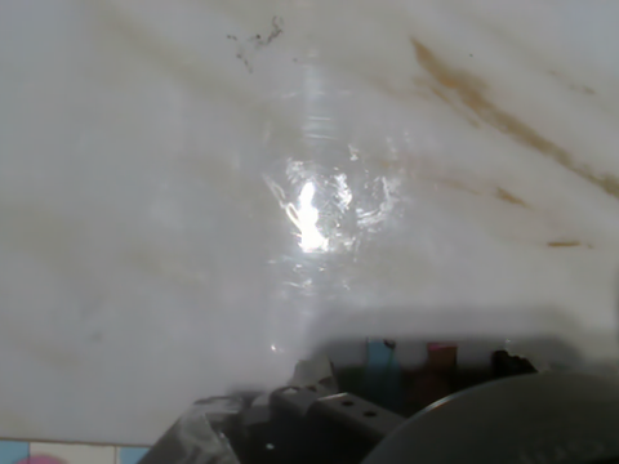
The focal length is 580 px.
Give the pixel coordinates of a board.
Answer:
[5,453]

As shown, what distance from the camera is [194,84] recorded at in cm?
21.7

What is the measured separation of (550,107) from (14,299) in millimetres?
205

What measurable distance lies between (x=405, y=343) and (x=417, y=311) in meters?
0.012

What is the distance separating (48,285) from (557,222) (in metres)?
0.184

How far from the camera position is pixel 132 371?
0.682ft

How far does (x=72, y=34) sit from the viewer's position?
0.220 meters

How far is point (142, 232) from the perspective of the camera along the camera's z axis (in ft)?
0.698

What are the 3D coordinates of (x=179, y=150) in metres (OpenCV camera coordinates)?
(-0.048, -0.030, 0.215)

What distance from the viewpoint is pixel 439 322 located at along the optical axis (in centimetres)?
20.7

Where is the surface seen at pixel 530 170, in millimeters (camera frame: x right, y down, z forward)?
(79, -22, 211)

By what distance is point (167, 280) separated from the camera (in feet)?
0.692

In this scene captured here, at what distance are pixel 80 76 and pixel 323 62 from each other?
0.296 feet

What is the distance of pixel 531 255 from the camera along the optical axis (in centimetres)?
20.8

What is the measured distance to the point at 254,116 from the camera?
8.49 inches
